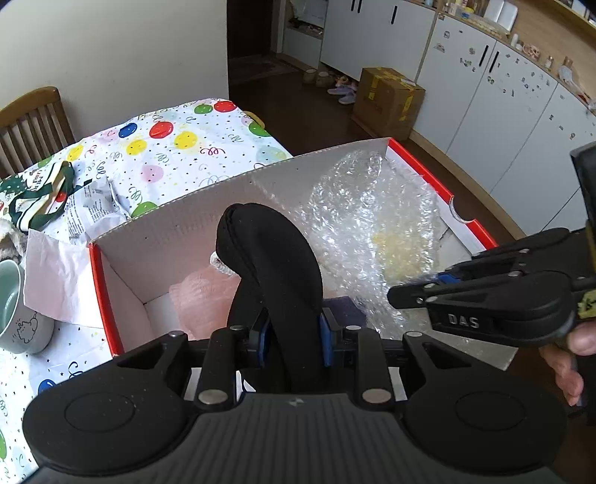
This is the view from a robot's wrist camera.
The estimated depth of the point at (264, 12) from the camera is 82.7 inches.
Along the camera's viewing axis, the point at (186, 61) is 36.6 inches out.
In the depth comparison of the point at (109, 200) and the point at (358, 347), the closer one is the point at (358, 347).
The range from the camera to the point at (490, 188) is 55.8 inches.
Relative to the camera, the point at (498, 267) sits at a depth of 6.1 inches.
